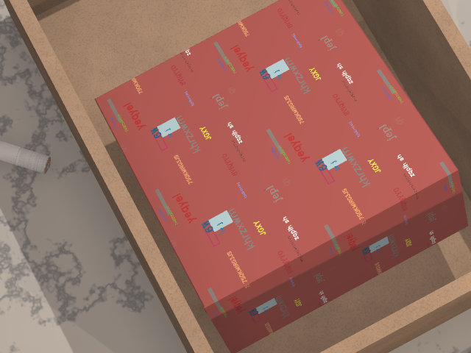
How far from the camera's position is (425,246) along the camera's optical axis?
1.027 meters

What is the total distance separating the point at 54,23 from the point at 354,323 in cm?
33.8

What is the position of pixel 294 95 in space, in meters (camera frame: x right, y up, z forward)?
(0.041, 0.058, 1.017)

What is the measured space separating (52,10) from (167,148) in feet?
0.670

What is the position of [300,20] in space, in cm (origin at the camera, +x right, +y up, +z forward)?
(4.8, 11.4, 104.7)

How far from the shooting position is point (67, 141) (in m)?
1.133

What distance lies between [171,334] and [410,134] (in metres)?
0.252

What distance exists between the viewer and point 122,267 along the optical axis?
110.8cm

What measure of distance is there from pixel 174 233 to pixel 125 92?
0.127m

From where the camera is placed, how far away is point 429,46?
1.019 m

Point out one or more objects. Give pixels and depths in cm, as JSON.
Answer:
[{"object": "box", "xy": [284, 165], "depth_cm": 99.1}]

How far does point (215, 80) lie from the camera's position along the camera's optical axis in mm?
1038

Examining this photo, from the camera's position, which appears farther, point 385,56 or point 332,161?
point 385,56

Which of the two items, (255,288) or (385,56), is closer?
(255,288)

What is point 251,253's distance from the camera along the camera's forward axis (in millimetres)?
964

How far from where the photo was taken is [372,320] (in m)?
1.095

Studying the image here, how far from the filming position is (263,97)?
3.352ft

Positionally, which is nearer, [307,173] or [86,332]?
[307,173]
